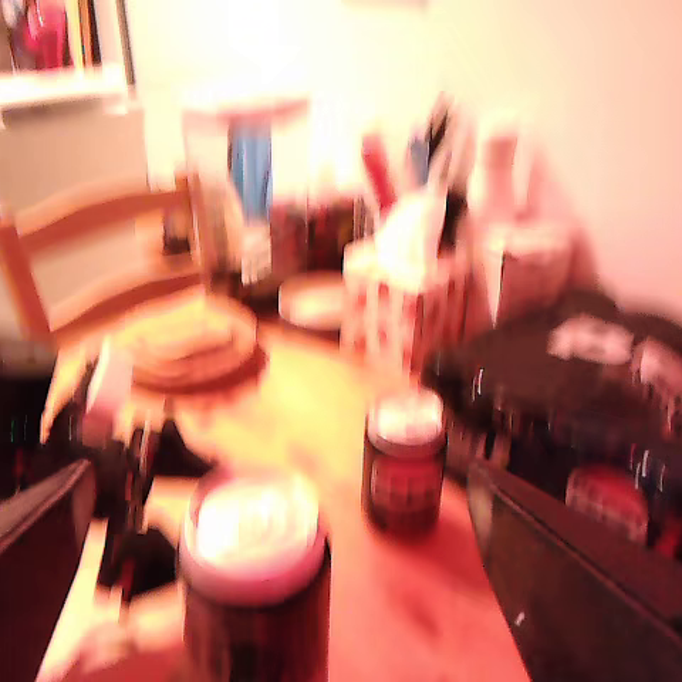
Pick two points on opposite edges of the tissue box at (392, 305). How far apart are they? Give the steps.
True size ≈ 13.9 cm
Endpoints: (345, 300), (464, 315)
Size in pixels = √((464 - 345)² + (315 - 300)²) = 120 px
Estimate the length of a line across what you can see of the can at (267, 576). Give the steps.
True size ≈ 5.8 cm
Endpoints: (182, 576), (328, 576)
Size in pixels = 328 - 182 = 146 px
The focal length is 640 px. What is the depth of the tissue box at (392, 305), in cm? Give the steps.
Depth = focal length · true size / size in pixels = 640 · 13.9 / 120 = 74.1 cm
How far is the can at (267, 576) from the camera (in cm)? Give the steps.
Depth = focal length · true size / size in pixels = 640 · 5.8 / 146 = 25.4 cm
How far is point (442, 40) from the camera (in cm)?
76.7
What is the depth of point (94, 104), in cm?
180.2
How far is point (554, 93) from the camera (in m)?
0.679
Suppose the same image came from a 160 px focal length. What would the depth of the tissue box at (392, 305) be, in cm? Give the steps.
Depth = focal length · true size / size in pixels = 160 · 13.9 / 120 = 18.5 cm
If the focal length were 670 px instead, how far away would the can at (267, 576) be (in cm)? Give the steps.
Depth = focal length · true size / size in pixels = 670 · 5.8 / 146 = 26.6 cm
